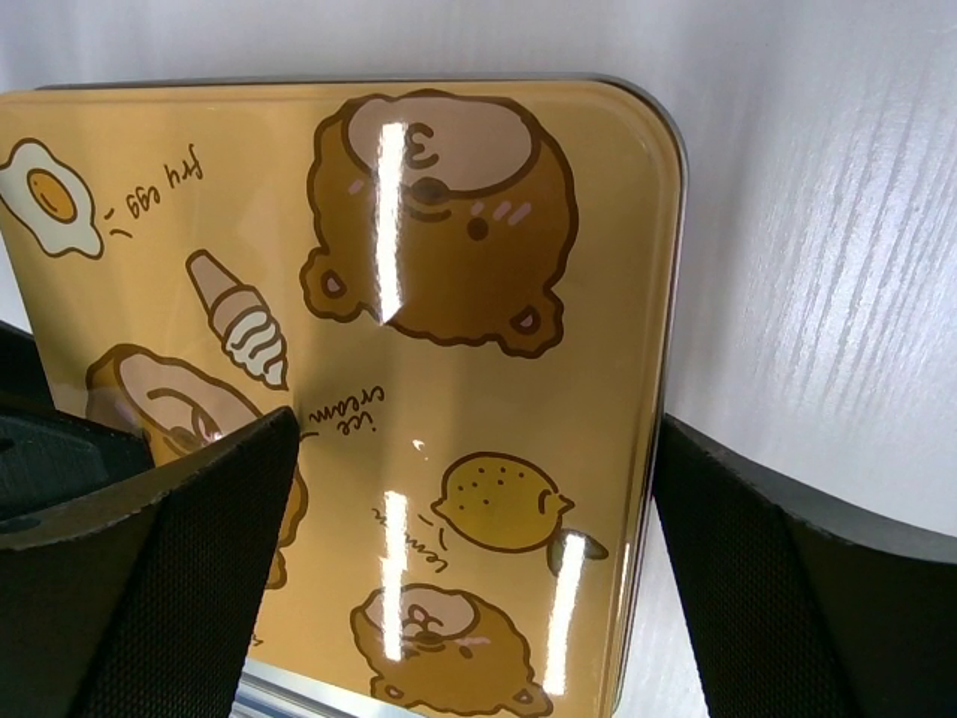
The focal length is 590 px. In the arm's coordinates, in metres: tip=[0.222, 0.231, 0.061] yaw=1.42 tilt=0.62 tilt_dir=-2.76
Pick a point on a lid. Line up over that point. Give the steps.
Lid: pixel (429, 265)
Spot straight below the gripper: (469, 429)
Error right in the picture ≈ -0.003 m
Error up in the picture ≈ 0.045 m
Picture right, in the arm's axes = (cos(yaw), sin(yaw)) = (cos(1.42), sin(1.42)) = (0.150, 0.989)
Picture up, in the arm's axes = (-sin(yaw), cos(yaw)) = (-0.989, 0.150)
Move = error right · picture right + error up · picture up = -0.003 · (0.150, 0.989) + 0.045 · (-0.989, 0.150) = (-0.045, 0.004) m
Goal = tip + move = (0.222, 0.231) + (-0.045, 0.004) = (0.177, 0.235) m
Length of the move = √((-0.045)² + 0.004²) = 0.045 m
Lined up already (within 0.02 m)? 0.045 ≥ 0.02, so no
